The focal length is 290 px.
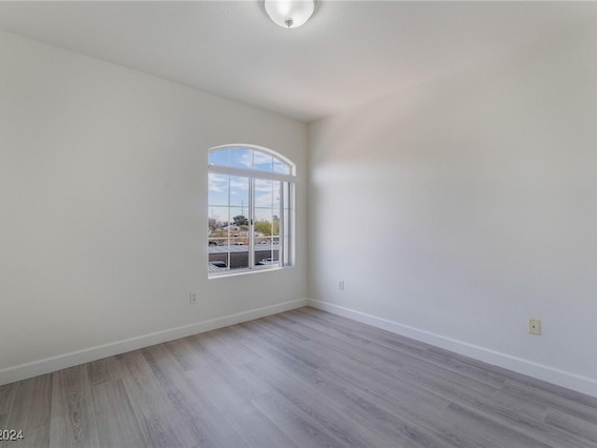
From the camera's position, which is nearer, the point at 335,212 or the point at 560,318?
the point at 560,318

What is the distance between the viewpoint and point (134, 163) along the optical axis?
9.16ft

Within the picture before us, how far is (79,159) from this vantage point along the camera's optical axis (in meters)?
2.51

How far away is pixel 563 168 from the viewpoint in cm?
216

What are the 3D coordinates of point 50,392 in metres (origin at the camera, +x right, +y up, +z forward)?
(-1.77, -1.21, 2.09)

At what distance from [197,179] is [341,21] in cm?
204

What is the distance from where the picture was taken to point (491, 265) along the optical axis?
8.21 feet

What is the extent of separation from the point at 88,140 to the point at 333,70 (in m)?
2.30

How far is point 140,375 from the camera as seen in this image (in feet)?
7.59

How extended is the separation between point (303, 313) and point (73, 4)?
3.64 metres

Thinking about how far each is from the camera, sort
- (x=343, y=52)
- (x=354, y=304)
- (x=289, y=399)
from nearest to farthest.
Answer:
(x=289, y=399)
(x=343, y=52)
(x=354, y=304)

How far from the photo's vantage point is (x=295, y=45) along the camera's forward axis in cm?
237

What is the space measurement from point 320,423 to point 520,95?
9.47 ft

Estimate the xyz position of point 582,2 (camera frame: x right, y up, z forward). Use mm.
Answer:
(1861, 1448, 1882)

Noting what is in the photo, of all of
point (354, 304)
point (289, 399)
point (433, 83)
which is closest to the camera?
point (289, 399)

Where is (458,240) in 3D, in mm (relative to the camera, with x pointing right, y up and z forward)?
(1504, -153, 2706)

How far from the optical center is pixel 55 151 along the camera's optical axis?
2.40 metres

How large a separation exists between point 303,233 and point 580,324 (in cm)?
299

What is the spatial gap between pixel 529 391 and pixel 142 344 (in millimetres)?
3271

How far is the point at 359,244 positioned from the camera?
357 cm

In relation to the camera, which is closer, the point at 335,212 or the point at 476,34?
the point at 476,34

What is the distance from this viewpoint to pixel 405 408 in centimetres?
191
